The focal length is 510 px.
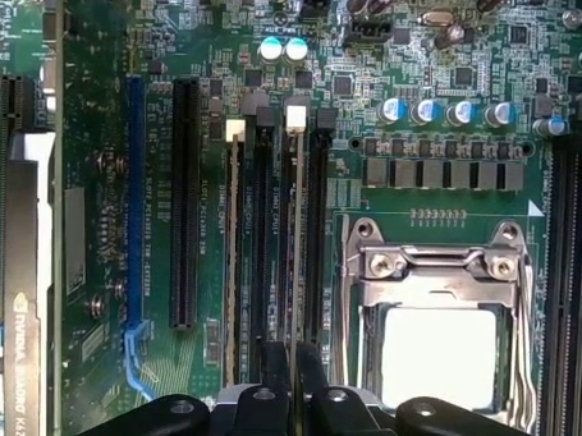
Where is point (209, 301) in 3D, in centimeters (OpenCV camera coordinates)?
(-3.1, 3.1, 18.9)

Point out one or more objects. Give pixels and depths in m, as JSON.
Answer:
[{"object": "ram", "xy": [293, 237], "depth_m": 0.184}, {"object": "socket", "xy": [438, 320], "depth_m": 0.192}]

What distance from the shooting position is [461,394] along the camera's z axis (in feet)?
0.641

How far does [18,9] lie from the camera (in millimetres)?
174

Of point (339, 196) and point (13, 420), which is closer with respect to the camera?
point (13, 420)

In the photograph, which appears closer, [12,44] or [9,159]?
[9,159]

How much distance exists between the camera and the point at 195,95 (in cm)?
18.0

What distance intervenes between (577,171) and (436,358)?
0.293ft

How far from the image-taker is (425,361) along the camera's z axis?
0.193m

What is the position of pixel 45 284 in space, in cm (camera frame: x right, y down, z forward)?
(-5.8, 1.6, 11.6)

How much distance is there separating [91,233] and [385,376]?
0.392 feet

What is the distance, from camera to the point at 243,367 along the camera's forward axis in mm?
189

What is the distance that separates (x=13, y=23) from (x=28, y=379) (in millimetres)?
131

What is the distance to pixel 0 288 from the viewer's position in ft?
0.553

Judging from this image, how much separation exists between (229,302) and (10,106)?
0.348 ft

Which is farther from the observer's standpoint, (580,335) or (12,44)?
(580,335)

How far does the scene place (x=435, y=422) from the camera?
0.336ft

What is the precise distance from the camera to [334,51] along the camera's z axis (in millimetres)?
188
